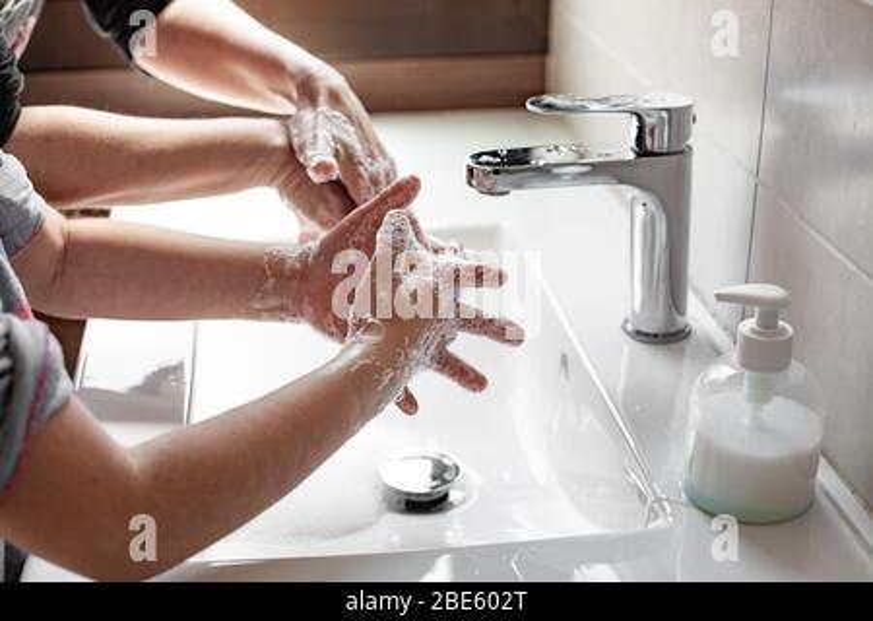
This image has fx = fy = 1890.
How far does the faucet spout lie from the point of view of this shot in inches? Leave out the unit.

53.1

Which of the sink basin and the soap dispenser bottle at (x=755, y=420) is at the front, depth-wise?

soap dispenser bottle

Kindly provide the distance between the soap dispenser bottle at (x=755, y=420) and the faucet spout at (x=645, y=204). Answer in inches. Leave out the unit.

8.9

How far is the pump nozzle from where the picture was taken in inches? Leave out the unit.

45.4

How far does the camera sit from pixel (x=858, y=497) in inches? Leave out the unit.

47.7

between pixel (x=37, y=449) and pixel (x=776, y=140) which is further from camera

pixel (x=776, y=140)

